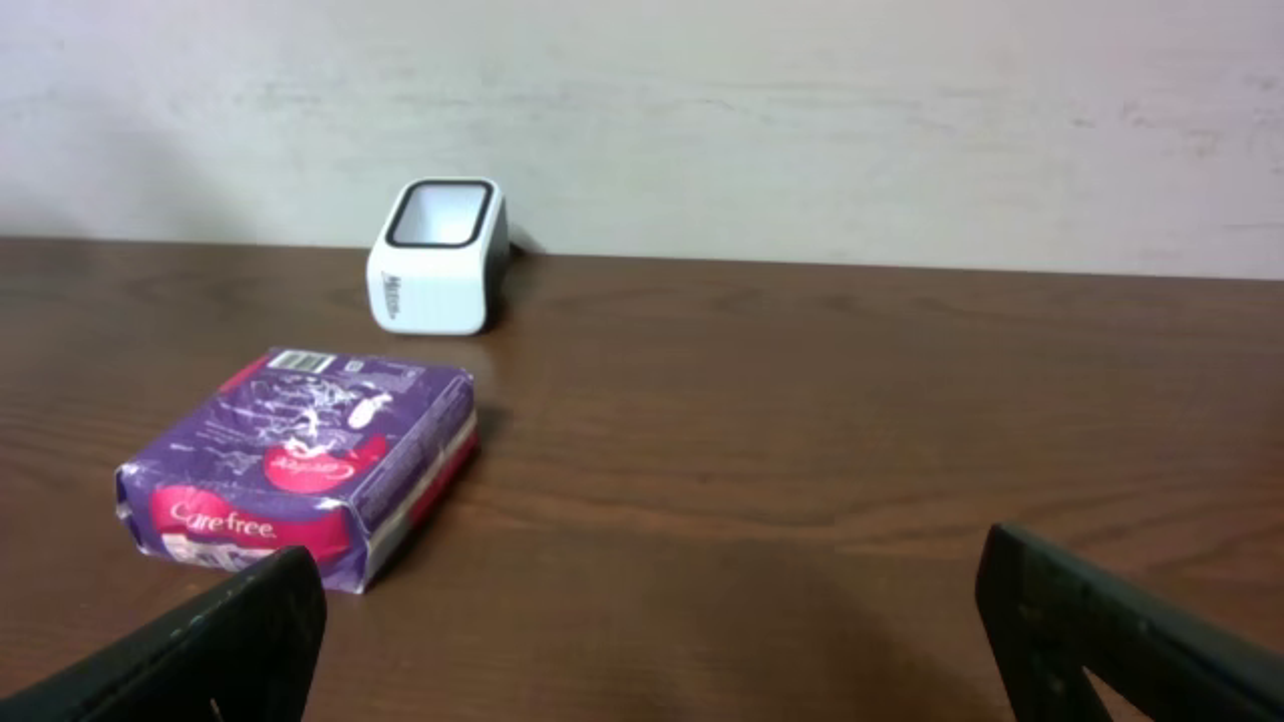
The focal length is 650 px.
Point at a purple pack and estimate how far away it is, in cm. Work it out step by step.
Position in the image: (309, 462)
Endpoints: (152, 443), (443, 485)
Size in pixels = √((443 - 152)² + (485 - 443)²) = 294 px
True size ≈ 13.1 cm
Distance = focal length · true size / size in pixels = 650 · 13.1 / 294 = 29.0 cm
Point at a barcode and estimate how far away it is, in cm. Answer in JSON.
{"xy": [309, 362], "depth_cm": 35.0}
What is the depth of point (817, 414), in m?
0.40
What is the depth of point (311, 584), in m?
0.09
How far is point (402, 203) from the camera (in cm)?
50.4
